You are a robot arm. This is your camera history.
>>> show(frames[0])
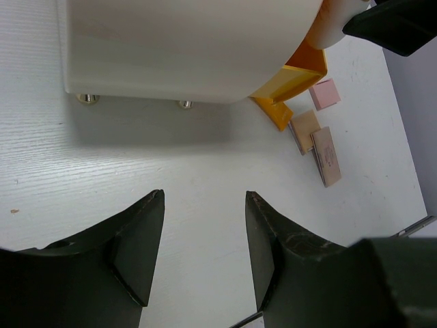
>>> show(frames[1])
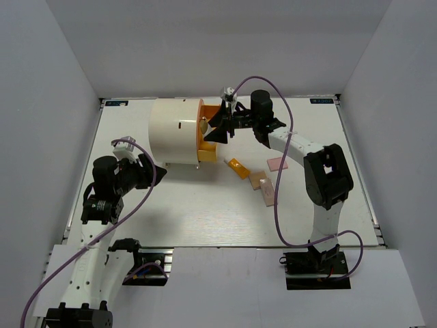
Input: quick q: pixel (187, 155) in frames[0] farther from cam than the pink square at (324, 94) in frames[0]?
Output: No
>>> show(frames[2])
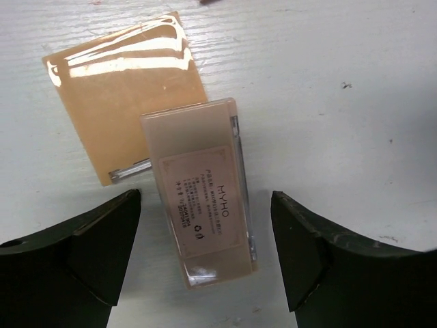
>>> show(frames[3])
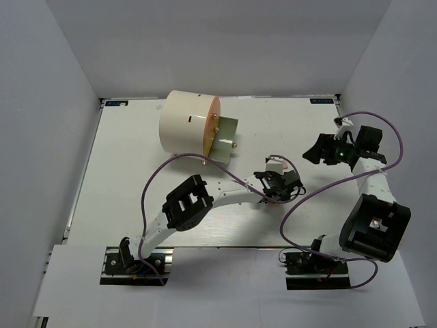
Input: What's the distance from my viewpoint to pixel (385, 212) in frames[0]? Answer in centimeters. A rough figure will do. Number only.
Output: 59
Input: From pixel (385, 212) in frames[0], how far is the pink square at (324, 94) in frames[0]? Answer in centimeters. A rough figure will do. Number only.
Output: 30
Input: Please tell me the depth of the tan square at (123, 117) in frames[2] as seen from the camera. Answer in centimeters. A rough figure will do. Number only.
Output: 13
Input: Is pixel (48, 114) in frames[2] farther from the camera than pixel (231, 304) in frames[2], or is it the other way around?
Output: pixel (231, 304) in frames[2]
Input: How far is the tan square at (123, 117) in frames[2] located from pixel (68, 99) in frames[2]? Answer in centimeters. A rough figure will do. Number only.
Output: 3
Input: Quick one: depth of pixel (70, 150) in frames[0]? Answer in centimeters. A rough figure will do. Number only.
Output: 30
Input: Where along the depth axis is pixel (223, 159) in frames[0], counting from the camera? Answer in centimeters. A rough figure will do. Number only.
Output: 40
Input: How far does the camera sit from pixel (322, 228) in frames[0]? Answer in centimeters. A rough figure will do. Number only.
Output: 48
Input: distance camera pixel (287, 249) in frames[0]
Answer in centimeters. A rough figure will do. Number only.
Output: 7
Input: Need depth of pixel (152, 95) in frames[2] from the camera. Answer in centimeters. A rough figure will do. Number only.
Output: 13
